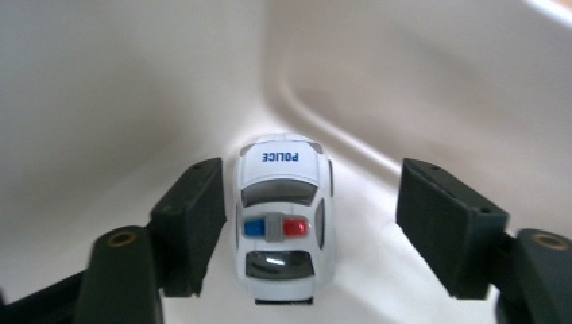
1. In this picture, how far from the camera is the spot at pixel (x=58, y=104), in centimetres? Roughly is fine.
15
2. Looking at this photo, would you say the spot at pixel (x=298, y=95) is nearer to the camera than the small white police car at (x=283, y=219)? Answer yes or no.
No.
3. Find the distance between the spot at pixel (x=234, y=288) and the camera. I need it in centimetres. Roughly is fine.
14
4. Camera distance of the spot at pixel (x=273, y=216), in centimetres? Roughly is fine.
10
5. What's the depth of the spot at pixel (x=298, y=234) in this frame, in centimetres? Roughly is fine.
10
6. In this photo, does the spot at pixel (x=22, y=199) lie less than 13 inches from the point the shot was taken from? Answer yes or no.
Yes.
